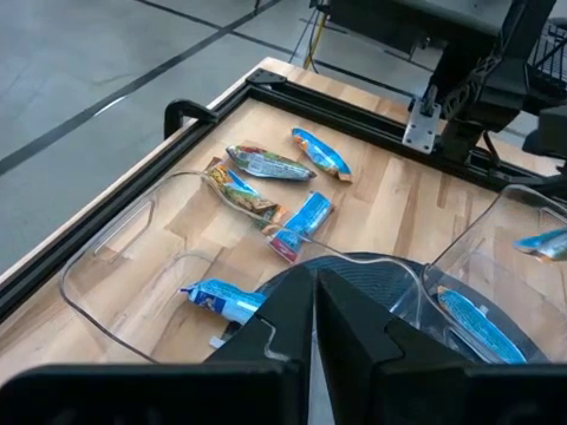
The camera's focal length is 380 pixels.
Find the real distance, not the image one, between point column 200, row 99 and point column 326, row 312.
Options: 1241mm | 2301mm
2301mm
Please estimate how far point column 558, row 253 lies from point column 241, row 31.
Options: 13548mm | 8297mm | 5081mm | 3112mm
3112mm
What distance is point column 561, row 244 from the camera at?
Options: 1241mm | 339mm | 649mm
339mm
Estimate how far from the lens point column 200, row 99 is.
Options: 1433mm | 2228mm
2228mm
